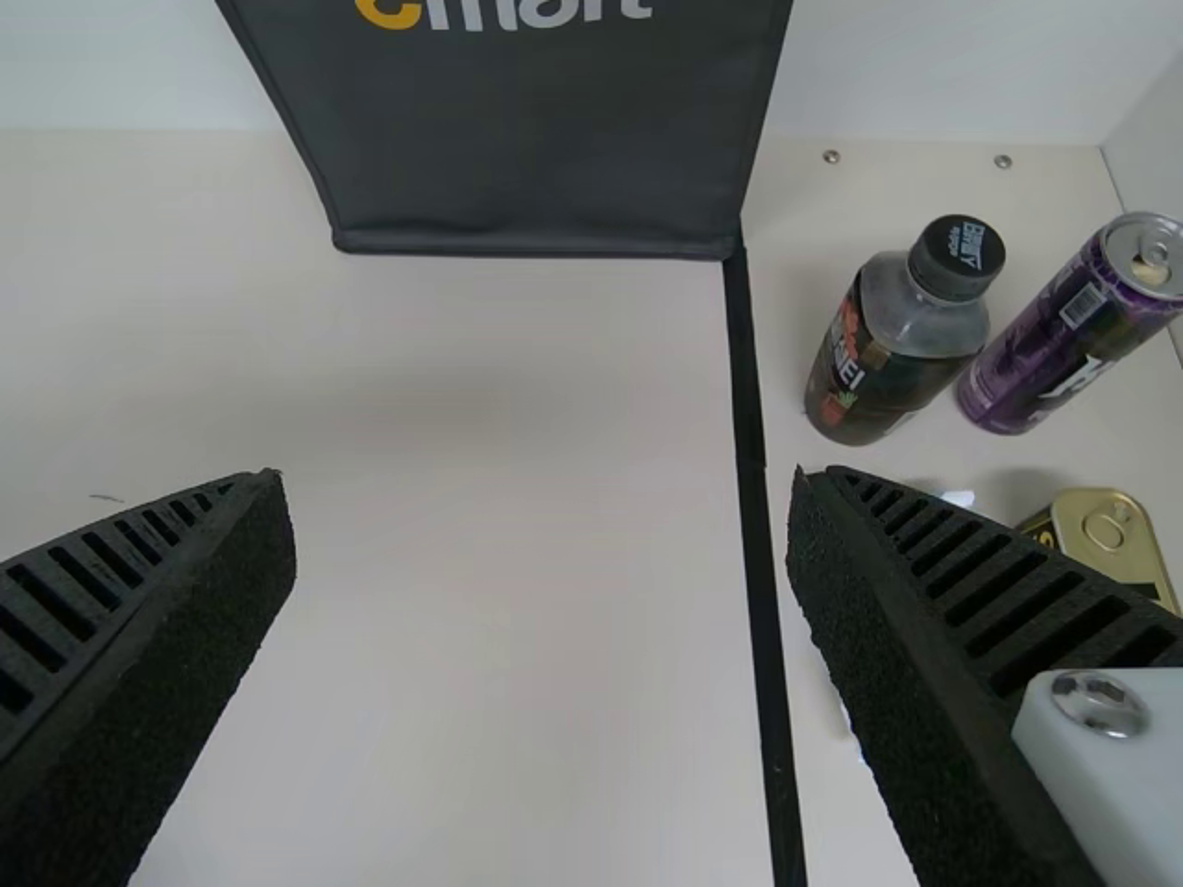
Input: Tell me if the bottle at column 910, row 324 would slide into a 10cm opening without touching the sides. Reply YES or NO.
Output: YES
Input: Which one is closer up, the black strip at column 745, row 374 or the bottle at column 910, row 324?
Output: the bottle
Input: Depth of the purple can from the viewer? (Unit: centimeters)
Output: 36.4cm
